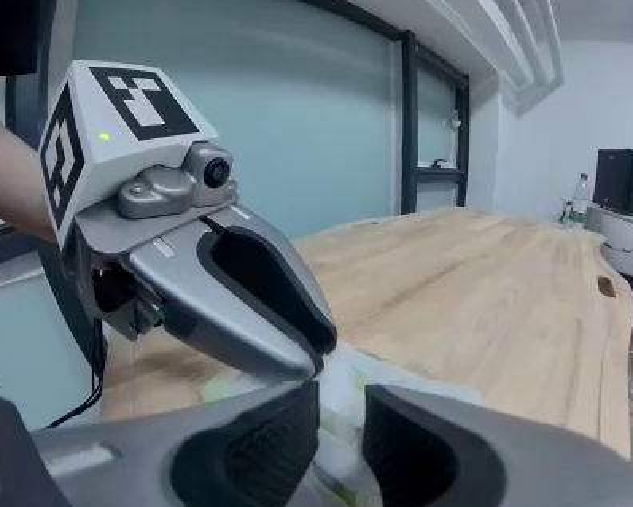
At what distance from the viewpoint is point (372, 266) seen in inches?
17.86

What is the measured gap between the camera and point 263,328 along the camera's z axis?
0.104m

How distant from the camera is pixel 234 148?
878 mm

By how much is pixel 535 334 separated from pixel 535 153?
10.275ft

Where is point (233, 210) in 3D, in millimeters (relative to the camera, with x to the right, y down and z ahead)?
(-57, -29, 160)

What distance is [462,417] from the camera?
0.193ft

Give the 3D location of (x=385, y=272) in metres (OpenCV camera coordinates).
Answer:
(0.125, 0.034, 0.422)

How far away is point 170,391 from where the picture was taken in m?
0.195

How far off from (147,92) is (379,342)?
284 mm

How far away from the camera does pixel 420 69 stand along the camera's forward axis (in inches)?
54.24

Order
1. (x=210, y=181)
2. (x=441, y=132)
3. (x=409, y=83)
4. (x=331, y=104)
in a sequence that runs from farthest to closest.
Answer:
(x=441, y=132)
(x=409, y=83)
(x=331, y=104)
(x=210, y=181)

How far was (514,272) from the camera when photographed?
372mm

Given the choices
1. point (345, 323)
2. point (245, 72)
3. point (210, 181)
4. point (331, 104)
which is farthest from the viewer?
point (331, 104)

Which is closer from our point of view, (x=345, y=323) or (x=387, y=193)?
(x=345, y=323)

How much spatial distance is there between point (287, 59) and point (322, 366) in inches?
46.74

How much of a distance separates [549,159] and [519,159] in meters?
0.356

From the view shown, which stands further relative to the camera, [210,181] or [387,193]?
[387,193]

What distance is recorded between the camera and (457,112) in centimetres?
176.2

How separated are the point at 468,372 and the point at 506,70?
2.943m

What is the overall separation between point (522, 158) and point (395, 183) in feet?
6.878

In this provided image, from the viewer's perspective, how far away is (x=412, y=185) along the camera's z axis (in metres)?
1.425

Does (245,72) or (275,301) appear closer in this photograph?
(275,301)

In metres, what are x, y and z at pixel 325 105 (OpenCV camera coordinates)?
(0.032, -0.704, 1.052)
